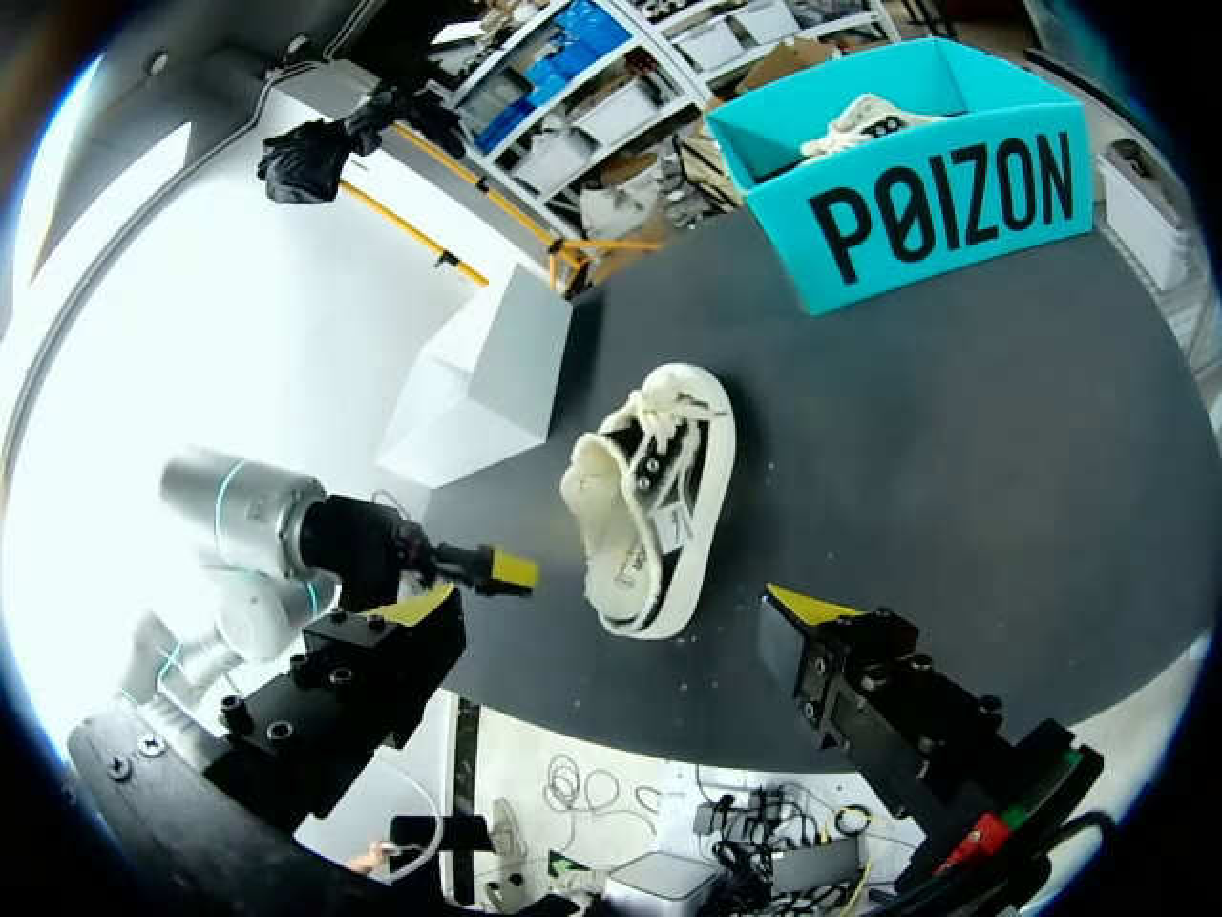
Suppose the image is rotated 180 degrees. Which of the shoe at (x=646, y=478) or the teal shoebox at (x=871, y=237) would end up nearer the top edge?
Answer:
The shoe.
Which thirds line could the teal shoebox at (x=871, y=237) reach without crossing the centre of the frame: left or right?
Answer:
Right.
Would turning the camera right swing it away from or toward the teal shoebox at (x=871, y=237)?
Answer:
Toward.
